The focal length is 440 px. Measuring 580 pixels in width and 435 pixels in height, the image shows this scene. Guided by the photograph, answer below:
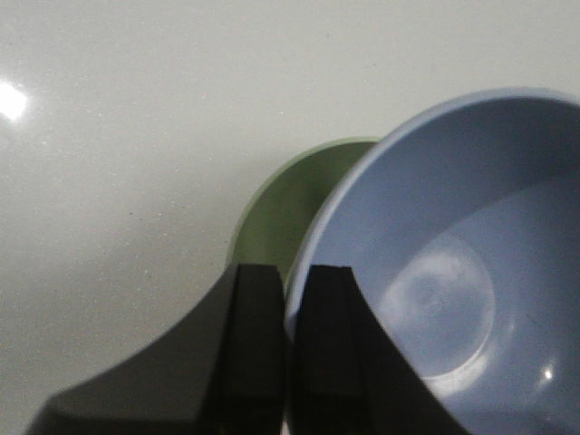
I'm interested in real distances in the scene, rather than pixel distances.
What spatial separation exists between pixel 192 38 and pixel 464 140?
183mm

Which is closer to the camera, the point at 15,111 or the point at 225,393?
the point at 225,393

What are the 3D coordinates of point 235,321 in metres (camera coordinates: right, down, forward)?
(-0.011, 0.025, 0.091)

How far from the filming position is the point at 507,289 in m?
0.17

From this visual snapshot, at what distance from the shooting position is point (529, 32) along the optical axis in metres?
0.30

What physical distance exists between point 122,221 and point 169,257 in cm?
3.2

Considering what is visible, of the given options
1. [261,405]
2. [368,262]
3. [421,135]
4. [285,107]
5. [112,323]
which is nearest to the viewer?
[261,405]

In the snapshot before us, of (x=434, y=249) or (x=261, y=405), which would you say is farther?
(x=434, y=249)

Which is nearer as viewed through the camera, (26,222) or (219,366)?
(219,366)

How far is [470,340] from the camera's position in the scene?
0.555 ft

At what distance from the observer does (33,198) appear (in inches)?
9.31

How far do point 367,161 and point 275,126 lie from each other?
14.2cm

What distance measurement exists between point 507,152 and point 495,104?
0.96 inches

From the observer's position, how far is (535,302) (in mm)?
168

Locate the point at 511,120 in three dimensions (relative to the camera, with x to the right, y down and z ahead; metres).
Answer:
(0.066, -0.023, 0.134)

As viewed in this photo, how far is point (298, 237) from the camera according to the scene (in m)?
0.23

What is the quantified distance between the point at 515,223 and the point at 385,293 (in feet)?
0.18

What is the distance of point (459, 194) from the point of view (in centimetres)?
15.7

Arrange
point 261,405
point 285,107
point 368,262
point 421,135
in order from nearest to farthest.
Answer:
point 261,405 → point 421,135 → point 368,262 → point 285,107

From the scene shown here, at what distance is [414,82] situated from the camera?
278mm

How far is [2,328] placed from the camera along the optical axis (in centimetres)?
22.5

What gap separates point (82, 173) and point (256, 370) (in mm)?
201

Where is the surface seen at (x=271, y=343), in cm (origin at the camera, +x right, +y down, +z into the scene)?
(-0.4, 2.8, 8.4)
